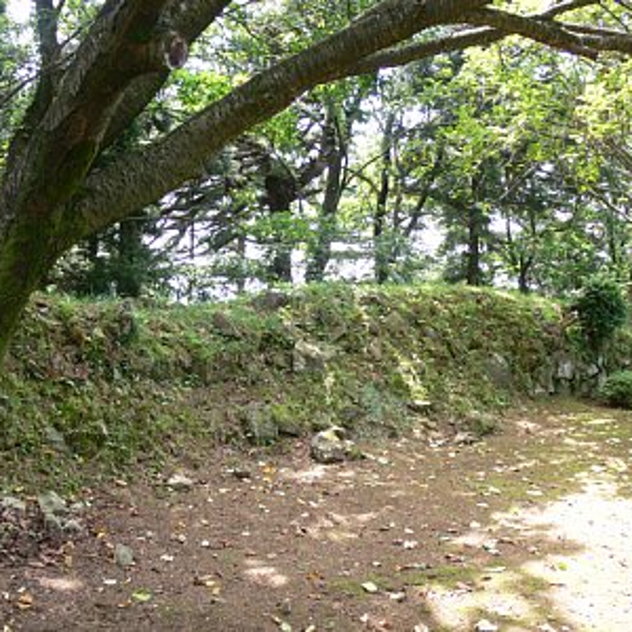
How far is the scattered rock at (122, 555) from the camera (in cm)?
485.0
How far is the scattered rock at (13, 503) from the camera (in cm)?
580.0
